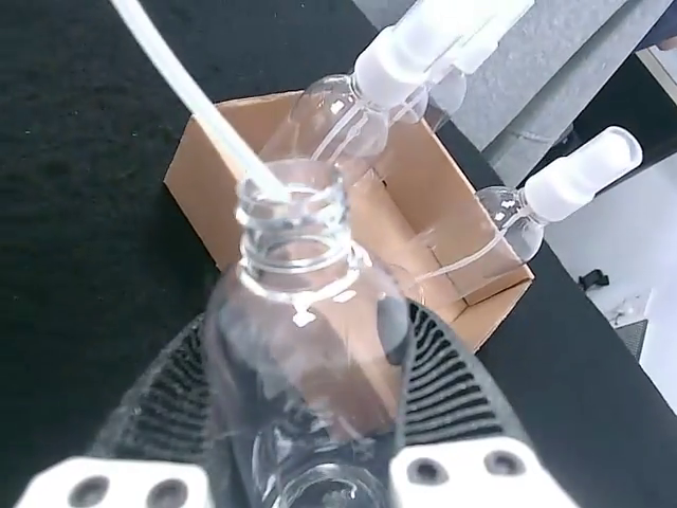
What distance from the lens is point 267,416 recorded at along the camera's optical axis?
0.346 feet

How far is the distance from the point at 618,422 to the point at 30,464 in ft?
1.23

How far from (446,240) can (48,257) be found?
181 mm

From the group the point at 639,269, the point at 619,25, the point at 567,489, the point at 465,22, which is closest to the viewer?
the point at 465,22

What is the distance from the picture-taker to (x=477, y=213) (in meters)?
0.23

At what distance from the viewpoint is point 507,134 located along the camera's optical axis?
58.4 cm

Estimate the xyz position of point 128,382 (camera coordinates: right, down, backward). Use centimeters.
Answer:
(-8.1, 5.3, -19.1)

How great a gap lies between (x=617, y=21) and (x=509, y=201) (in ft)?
1.24

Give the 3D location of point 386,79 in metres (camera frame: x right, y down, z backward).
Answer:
(0.019, -0.061, -0.173)

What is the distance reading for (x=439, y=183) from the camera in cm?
30.5

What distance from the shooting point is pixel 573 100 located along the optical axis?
0.54 m

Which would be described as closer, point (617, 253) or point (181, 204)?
point (181, 204)

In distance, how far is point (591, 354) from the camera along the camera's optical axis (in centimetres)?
38.3

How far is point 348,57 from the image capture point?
1.316 ft

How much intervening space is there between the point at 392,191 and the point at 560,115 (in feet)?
1.08

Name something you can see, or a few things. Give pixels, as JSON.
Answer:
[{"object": "tube", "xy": [202, 107]}]

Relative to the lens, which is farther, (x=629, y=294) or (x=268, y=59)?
(x=629, y=294)

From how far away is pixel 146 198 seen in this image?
23.4cm
